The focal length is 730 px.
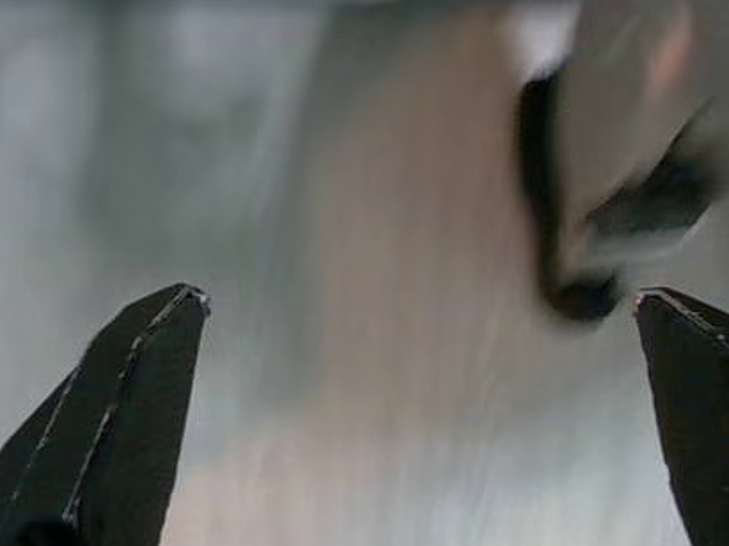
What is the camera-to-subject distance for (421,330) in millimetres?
521

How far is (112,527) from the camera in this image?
75 millimetres

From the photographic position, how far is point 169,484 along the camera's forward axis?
0.09 meters

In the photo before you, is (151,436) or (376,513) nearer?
(151,436)

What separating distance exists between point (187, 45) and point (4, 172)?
0.16 meters

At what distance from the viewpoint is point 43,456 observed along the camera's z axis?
73 millimetres

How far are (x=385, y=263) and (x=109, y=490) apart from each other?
0.44 meters

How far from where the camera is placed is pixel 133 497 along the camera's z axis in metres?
0.08

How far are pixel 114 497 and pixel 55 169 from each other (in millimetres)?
491

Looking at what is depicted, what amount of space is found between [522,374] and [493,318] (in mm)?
47

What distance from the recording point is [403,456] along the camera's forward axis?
0.54m

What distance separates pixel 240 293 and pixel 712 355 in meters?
0.46

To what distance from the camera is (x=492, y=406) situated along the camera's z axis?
52.9cm

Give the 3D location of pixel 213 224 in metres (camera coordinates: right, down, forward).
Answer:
(-0.108, -0.035, 0.519)

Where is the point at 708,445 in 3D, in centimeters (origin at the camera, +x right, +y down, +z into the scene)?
(4.2, 2.1, 8.9)

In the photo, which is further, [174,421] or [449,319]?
[449,319]

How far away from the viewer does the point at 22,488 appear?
70mm

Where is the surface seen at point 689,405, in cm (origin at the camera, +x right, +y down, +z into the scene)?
(4.3, 1.7, 9.6)

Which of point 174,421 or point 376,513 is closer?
point 174,421

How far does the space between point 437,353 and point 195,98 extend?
24.9 cm

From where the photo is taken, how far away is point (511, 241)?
1.667 feet
